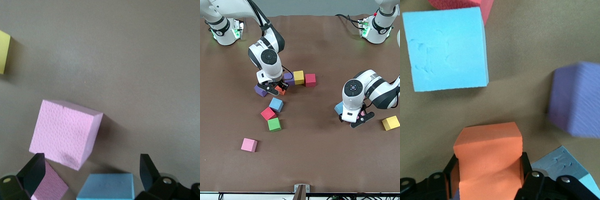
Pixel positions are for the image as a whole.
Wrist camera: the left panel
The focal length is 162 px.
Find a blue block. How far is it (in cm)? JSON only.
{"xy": [107, 187], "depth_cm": 18.7}
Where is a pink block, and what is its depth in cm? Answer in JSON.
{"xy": [66, 133], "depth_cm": 17.1}
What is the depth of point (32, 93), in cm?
24.8
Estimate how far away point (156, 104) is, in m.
0.214
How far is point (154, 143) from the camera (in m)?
0.214
